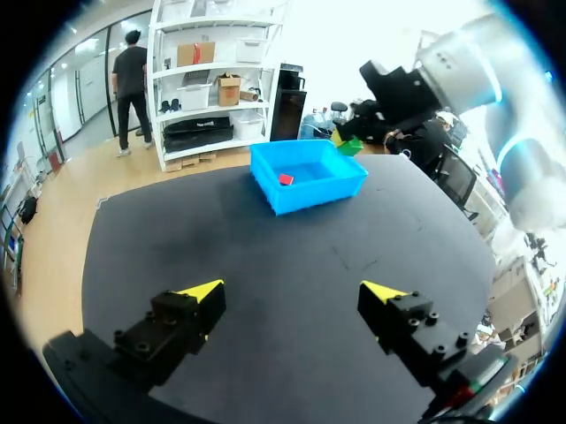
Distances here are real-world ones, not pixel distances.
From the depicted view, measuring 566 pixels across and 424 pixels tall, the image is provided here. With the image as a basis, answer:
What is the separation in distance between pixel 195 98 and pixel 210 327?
1658 mm

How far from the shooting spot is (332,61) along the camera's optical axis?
1741 mm

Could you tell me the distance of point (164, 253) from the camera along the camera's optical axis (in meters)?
0.254

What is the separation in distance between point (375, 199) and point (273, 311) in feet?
1.233

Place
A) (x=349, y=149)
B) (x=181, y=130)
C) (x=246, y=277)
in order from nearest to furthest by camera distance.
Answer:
(x=246, y=277) < (x=349, y=149) < (x=181, y=130)

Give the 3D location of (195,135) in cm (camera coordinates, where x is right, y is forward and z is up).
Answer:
(-90.9, 148.7, 76.8)

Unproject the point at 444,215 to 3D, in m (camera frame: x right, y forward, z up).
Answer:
(0.535, 0.490, 0.003)

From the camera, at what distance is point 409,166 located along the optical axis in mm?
695

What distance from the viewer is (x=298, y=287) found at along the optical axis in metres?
0.262

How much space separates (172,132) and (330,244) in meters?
1.783

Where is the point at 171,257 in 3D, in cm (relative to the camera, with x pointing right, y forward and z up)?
(-19.6, 25.3, -6.8)

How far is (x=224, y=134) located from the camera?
5.444ft

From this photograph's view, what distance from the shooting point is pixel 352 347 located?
207 millimetres

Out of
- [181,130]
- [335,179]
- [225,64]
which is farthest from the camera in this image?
[181,130]

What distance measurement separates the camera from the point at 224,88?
120.4 centimetres

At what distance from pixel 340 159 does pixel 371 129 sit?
24.0cm

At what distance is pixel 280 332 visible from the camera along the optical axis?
0.691ft

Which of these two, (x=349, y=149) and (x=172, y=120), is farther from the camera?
(x=172, y=120)

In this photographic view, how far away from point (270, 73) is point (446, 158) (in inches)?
78.29

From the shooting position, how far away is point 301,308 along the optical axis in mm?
240

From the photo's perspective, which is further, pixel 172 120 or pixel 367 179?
pixel 172 120

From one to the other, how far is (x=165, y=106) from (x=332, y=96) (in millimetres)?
2072

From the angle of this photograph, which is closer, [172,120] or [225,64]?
[225,64]
